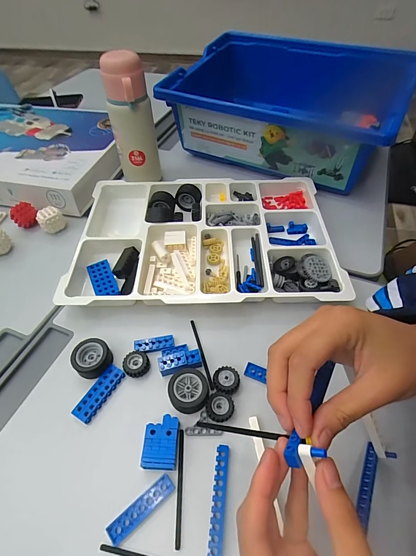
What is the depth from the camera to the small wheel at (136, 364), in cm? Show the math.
Opposite edges: (122, 364), (150, 364)
Real size across the view: about 3.3 cm
Size in pixels = 150 - 122 = 28 px
Focal length: about 310 px
Distance = focal length * real size / size in pixels = 310 * 3.3 / 28 = 36.5 cm
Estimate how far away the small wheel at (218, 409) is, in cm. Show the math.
Opposite edges: (220, 391), (220, 423)
Real size across the view: about 3.3 cm
Size in pixels = 423 - 391 = 32 px
Distance = focal length * real size / size in pixels = 310 * 3.3 / 32 = 32.0 cm
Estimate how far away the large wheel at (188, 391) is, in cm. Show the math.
Opposite edges: (188, 367), (188, 414)
Real size across the view: about 5.1 cm
Size in pixels = 414 - 367 = 47 px
Distance = focal length * real size / size in pixels = 310 * 5.1 / 47 = 33.6 cm
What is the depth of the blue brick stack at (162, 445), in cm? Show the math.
Opposite edges: (166, 414), (161, 470)
Real size across the view: about 5.6 cm
Size in pixels = sqrt((166 - 161)^2 + (470 - 414)^2) = 56 px
Distance = focal length * real size / size in pixels = 310 * 5.6 / 56 = 31.0 cm
